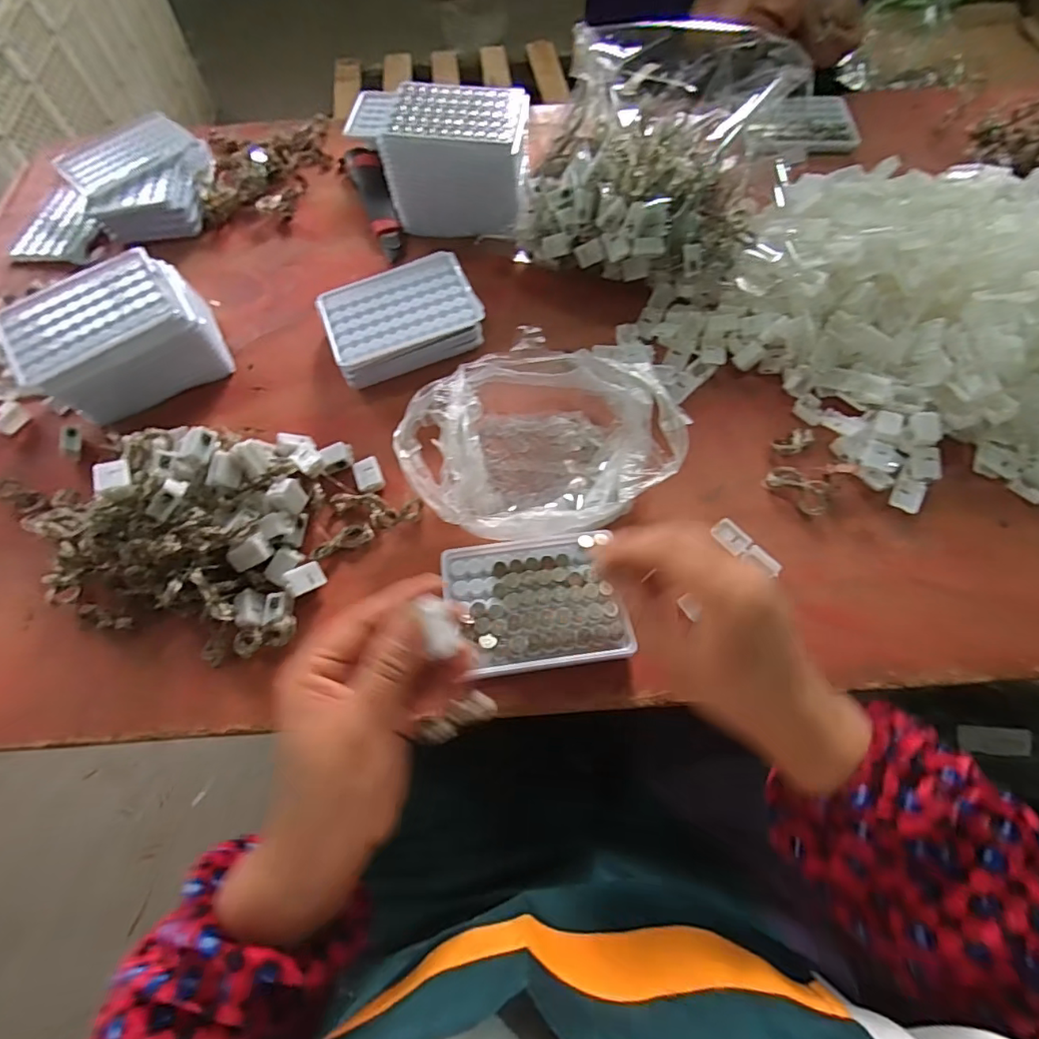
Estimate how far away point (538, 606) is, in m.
0.382
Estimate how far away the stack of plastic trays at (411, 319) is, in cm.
49.5
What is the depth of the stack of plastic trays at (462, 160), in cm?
54.6
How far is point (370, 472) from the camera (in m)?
0.437
